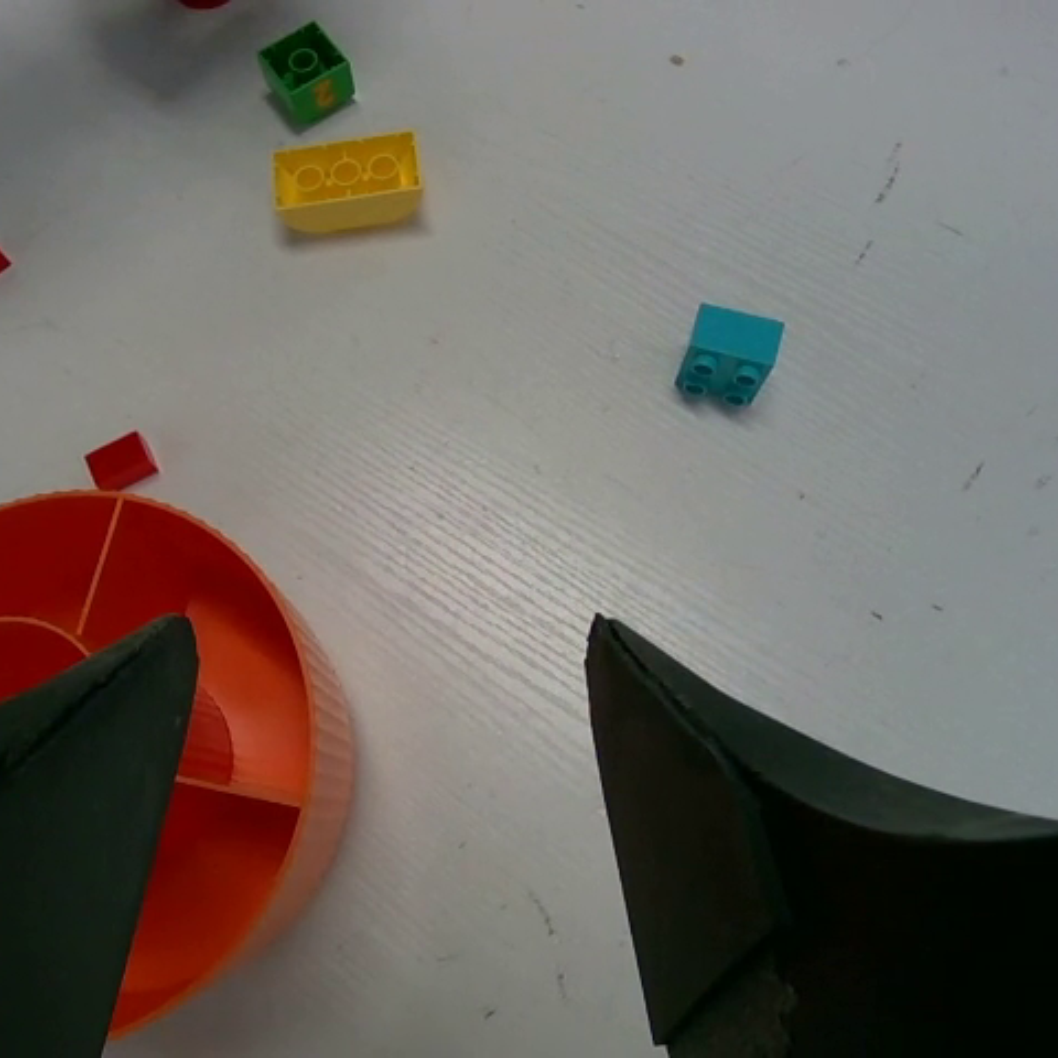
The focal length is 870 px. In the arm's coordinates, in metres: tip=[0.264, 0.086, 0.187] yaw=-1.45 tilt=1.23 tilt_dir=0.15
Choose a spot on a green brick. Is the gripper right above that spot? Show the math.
Green brick: pixel (305, 67)
Where the gripper would land: (444, 749)
Gap right in the image: about -0.064 m
Gap up in the image: about 0.306 m
Image right, in the arm's axes = (cos(yaw), sin(yaw)) = (cos(-1.45), sin(-1.45)) = (0.121, -0.993)
Image up, in the arm's axes = (-sin(yaw), cos(yaw)) = (0.993, 0.121)
Move = gap right * image right + gap up * image up = -0.064 * (0.121, -0.993) + 0.306 * (0.993, 0.121) = (0.296, 0.101) m
New position = tip + move = (0.264, 0.086) + (0.296, 0.101) = (0.560, 0.187) m
Distance to move = sqrt(0.296^2 + 0.101^2) = 0.313 m
Lined up (within 0.02 m)? 0.313 >= 0.02, so no
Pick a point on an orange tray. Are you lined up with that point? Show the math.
Orange tray: pixel (45, 578)
Where the gripper would land: (444, 749)
Gap right in the image: about -0.125 m
Gap up in the image: about 0.047 m
Image right, in the arm's axes = (cos(yaw), sin(yaw)) = (cos(-1.45), sin(-1.45)) = (0.121, -0.993)
Image up, in the arm's axes = (-sin(yaw), cos(yaw)) = (0.993, 0.121)
Move = gap right * image right + gap up * image up = -0.125 * (0.121, -0.993) + 0.047 * (0.993, 0.121) = (0.032, 0.130) m
New position = tip + move = (0.264, 0.086) + (0.032, 0.130) = (0.296, 0.216) m
Distance to move = sqrt(0.032^2 + 0.130^2) = 0.134 m
Lined up (within 0.02 m)? 0.134 >= 0.02, so no
